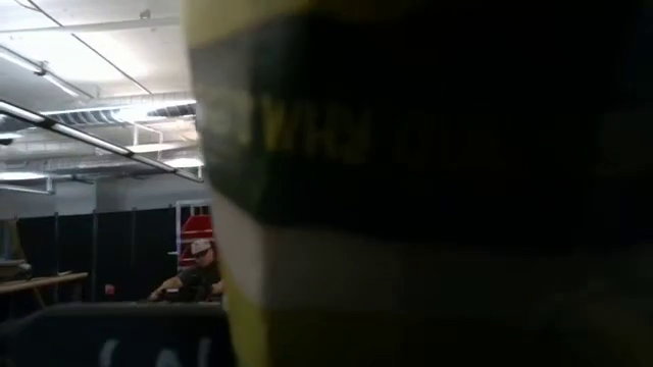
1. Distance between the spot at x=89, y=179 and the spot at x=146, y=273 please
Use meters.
roughly 1.95 m
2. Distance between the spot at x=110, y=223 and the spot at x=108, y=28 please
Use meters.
roughly 2.56 m
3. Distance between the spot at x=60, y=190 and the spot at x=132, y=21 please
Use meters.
roughly 3.11 m
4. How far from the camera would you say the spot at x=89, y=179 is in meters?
The camera is 4.65 m from the spot at x=89, y=179.
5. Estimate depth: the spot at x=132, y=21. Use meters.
2.72 m.
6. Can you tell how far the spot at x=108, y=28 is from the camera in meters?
Looks like 2.73 m.
